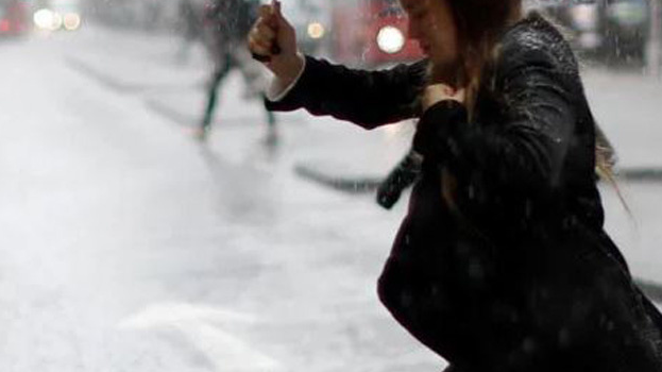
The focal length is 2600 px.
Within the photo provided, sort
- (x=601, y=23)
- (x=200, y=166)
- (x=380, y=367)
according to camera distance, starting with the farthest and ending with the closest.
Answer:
(x=601, y=23) > (x=200, y=166) > (x=380, y=367)

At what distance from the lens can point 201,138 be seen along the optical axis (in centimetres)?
2490

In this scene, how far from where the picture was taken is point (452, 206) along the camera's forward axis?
4.27 m

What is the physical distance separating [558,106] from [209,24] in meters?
22.1

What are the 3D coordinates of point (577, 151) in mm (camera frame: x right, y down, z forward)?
(409, -57, 4303)

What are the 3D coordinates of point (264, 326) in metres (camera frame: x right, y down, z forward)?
(-0.28, 0.60, 11.09)

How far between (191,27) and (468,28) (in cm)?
4423

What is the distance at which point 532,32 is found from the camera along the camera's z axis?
4.33 m

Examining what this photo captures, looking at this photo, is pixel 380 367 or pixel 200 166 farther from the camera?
pixel 200 166

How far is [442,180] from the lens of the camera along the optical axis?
4.26m

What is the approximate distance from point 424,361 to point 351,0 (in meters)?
33.7

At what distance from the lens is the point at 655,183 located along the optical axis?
697 inches

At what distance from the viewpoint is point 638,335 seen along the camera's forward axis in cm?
434

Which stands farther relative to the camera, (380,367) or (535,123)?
(380,367)

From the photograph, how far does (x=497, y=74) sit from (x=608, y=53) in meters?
37.8

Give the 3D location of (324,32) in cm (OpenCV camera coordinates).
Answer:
(-13, -306, 5188)

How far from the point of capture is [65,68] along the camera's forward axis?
186ft

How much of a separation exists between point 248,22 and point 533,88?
20.6 m

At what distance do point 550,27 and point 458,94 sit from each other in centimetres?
25

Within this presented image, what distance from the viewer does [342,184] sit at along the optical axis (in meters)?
18.1

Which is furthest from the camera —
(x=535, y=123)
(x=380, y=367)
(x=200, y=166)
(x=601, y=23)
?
(x=601, y=23)

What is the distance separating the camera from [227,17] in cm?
2477
